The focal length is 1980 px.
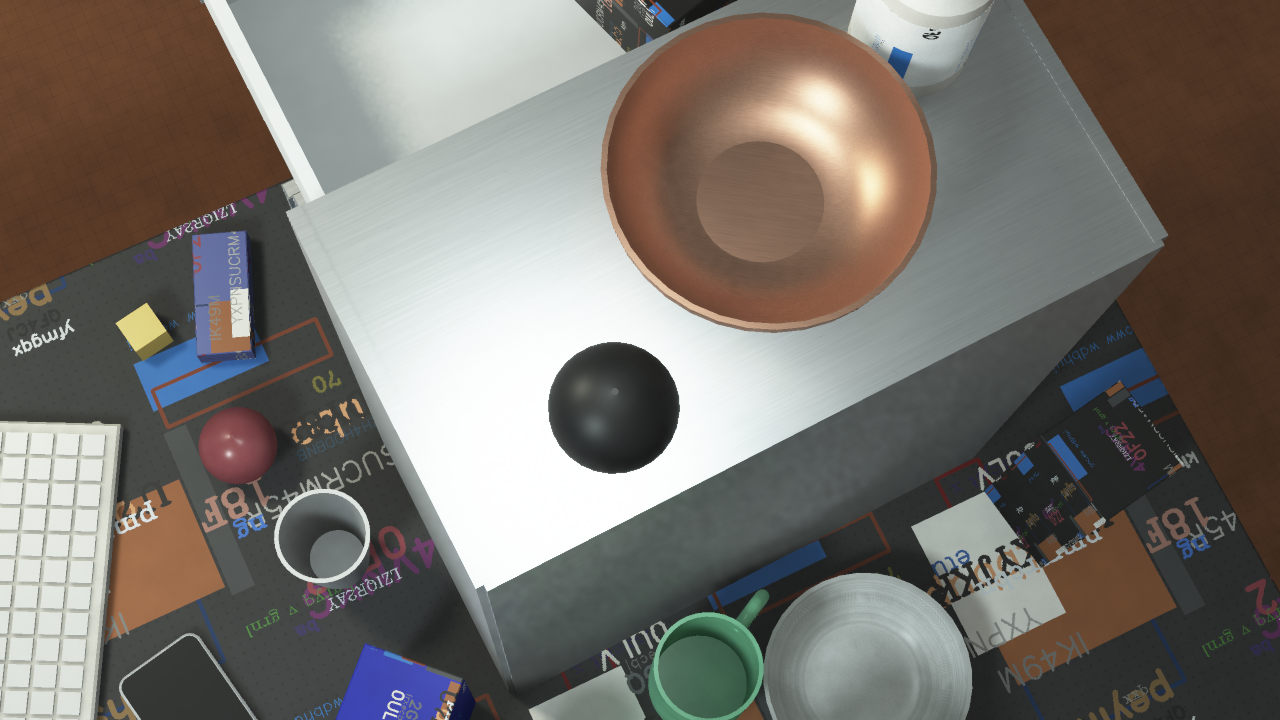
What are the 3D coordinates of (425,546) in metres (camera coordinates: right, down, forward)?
(-0.160, 0.139, 1.473)

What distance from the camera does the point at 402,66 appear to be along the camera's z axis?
112.9 centimetres

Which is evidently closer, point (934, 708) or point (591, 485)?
point (591, 485)

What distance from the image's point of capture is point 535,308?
3.257 ft

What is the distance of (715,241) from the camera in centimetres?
100.1

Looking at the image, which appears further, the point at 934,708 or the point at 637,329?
the point at 934,708

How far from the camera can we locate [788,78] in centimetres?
101.0

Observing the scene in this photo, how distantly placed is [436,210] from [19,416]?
61.8cm

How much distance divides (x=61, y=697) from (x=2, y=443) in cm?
19.6

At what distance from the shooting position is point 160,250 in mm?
1527

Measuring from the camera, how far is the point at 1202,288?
2.289 metres

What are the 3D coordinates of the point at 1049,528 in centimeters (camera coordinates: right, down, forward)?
(29.2, 12.0, 141.1)

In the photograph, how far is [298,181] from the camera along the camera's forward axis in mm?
1068

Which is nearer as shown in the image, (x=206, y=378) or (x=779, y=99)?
(x=779, y=99)

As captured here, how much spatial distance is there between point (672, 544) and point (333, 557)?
422 millimetres

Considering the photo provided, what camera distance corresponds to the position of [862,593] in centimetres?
145.4

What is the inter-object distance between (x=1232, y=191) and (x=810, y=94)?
4.745ft
